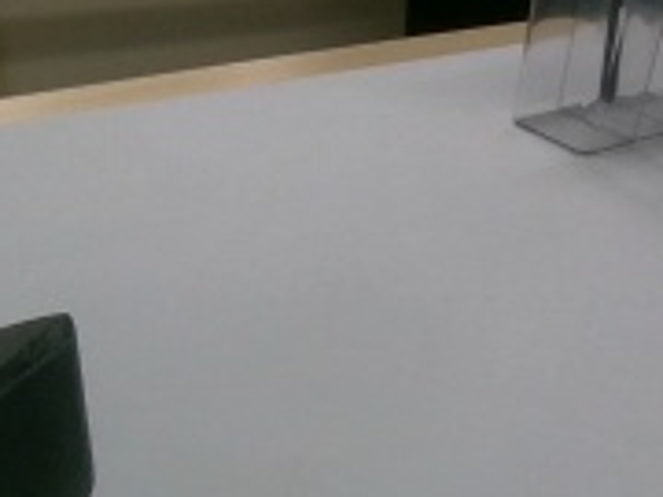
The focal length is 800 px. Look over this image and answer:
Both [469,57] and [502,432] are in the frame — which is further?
[469,57]

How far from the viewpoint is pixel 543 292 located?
31.1 cm

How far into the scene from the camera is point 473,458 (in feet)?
0.759

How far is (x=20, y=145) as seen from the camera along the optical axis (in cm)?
40.6

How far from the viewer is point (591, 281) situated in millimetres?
320

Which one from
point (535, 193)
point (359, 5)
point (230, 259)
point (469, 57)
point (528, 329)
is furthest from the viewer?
point (359, 5)

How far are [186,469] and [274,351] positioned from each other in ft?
0.194

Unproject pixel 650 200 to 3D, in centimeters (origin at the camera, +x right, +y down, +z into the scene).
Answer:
(15.8, -2.4, 38.8)

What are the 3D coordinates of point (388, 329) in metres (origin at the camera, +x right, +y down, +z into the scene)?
(0.021, 0.029, 0.286)

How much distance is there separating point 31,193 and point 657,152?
326mm

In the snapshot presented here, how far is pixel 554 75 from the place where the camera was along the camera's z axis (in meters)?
0.436

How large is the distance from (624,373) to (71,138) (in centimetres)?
29.4

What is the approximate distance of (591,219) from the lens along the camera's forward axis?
1.212 feet

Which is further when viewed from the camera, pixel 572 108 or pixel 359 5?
pixel 359 5

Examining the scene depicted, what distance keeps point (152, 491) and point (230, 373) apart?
54mm

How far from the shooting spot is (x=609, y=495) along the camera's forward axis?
0.220 meters

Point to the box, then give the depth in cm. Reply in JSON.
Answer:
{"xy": [631, 46], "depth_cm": 41.0}

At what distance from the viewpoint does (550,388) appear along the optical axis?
26.0 centimetres
